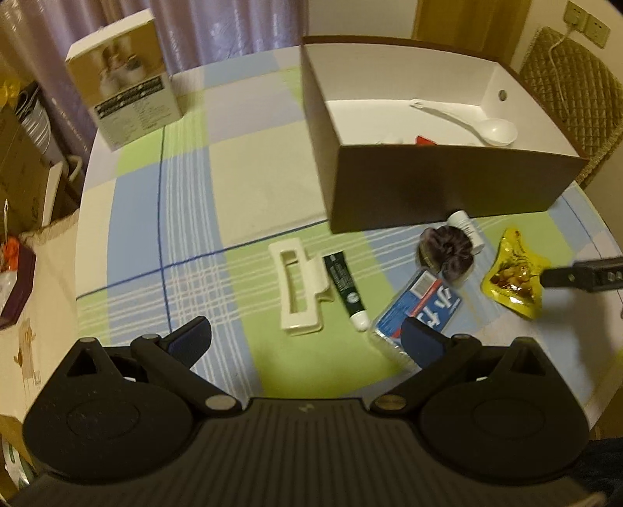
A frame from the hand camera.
does point (387, 451) sit closer to the lens than point (382, 197) does
True or false? Answer: true
How far is point (170, 27) from me, looking through this camera? (in mm) Answer in a sentence. Answer: The estimated depth of point (170, 27) from the camera is 931 millimetres.
Tell me the distance between the camera and point (403, 117). (in mm) Tell me briefly. Answer: The depth of point (403, 117) is 399 millimetres.
Which one is closer to the lens, point (169, 330) or point (162, 182), in this image? Answer in a sentence. Answer: Between point (162, 182) and point (169, 330), the nearer to the camera turns out to be point (169, 330).
depth from camera for point (234, 203)
(in mm) Answer in a sentence. Answer: Seen from the camera, point (234, 203) lies at a depth of 324 millimetres.
In three-dimensional space, how far apart are point (382, 197) and point (170, 27)? (in mm) Answer in a sentence. Answer: The real-world distance between point (382, 197) and point (170, 27) is approximately 1369 millimetres.
Straight-line distance, point (234, 203) to point (162, 182)? (in mm) Tell me briefly. Answer: Going straight from point (234, 203) to point (162, 182) covers 115 millimetres.
